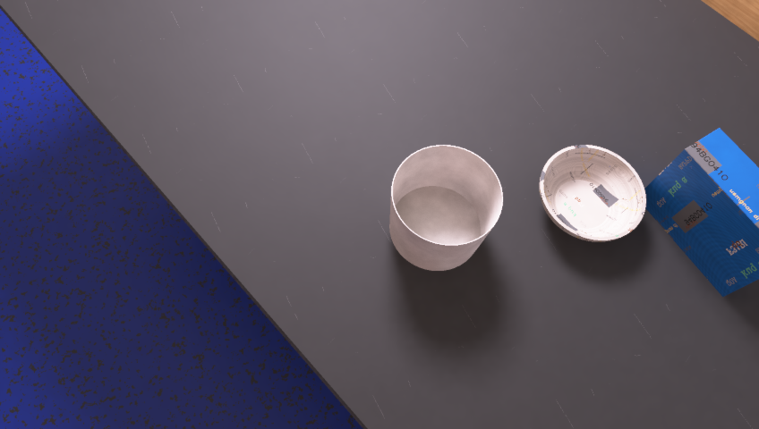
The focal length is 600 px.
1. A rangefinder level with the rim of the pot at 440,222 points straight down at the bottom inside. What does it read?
110 millimeters
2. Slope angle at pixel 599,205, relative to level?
0 deg
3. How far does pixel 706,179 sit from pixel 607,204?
155 millimeters
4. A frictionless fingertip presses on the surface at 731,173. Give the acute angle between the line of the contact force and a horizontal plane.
90 deg
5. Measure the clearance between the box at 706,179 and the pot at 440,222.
248 millimeters
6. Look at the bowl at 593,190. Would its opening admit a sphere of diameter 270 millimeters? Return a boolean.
False
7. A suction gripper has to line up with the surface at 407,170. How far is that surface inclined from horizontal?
87 deg
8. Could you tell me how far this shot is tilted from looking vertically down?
25 deg
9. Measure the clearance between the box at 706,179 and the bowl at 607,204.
12 millimeters
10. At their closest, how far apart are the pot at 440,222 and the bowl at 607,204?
82 millimeters
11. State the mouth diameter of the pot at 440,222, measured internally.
145 millimeters
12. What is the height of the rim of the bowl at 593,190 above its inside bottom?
44 millimeters
